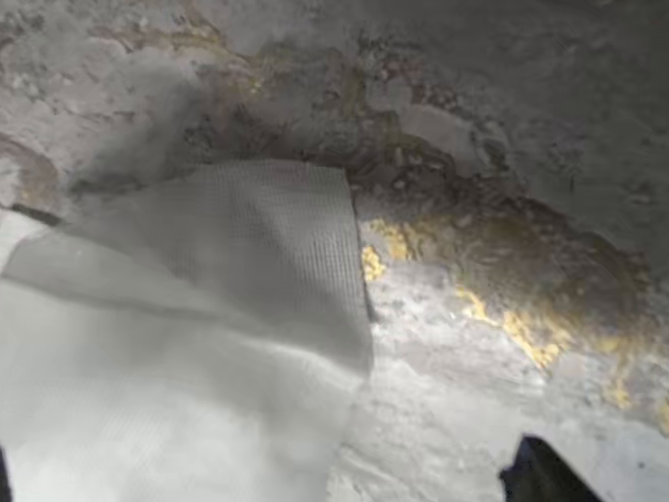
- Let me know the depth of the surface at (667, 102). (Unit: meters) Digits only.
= 0.125
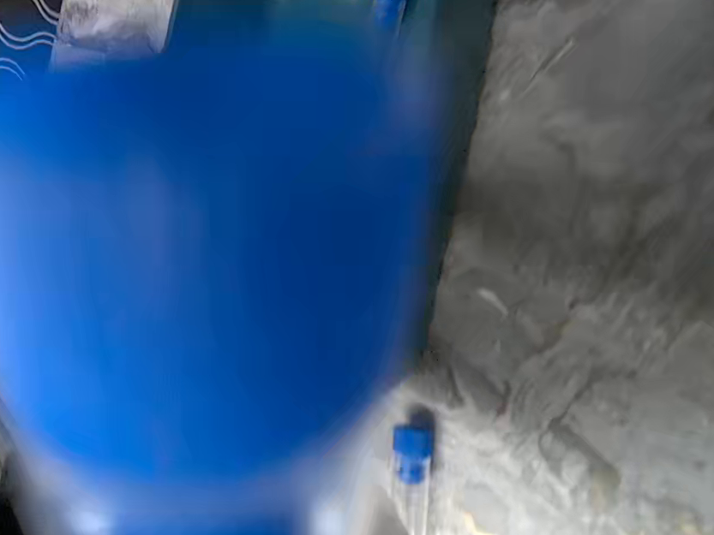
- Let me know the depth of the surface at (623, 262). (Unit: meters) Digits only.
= 0.223
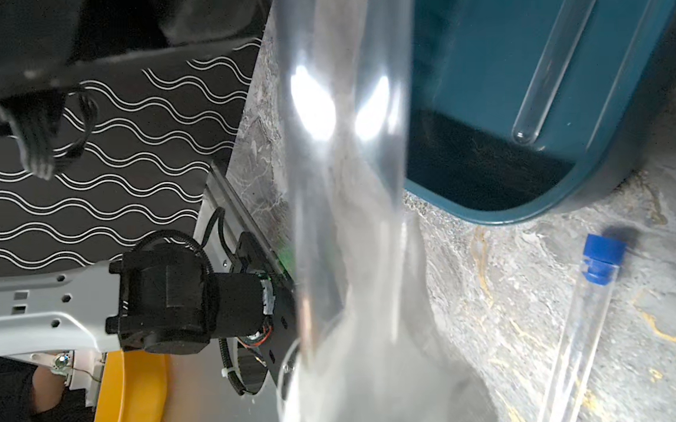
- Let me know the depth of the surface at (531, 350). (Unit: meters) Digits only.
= 0.208
